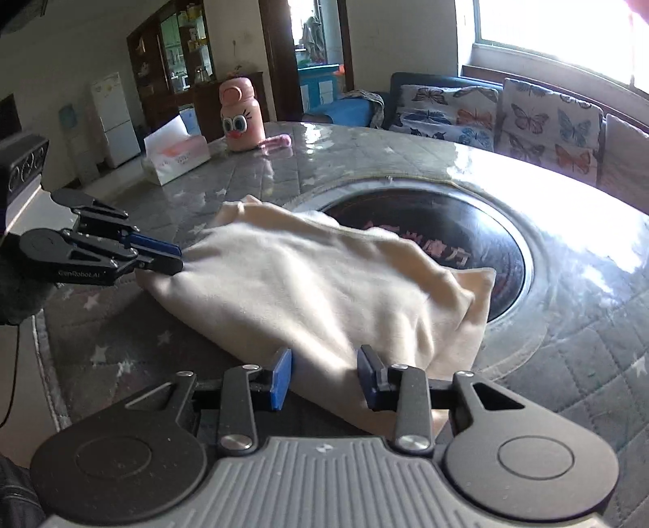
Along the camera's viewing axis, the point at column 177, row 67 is 291 cm out.
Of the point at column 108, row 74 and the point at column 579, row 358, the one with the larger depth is the point at column 108, row 74.
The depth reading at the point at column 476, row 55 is 132 cm.
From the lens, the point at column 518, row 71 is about 119 cm away.
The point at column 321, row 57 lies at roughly 299 cm from the camera.
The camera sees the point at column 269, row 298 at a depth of 19 cm.
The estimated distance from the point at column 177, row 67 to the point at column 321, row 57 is 191 cm.
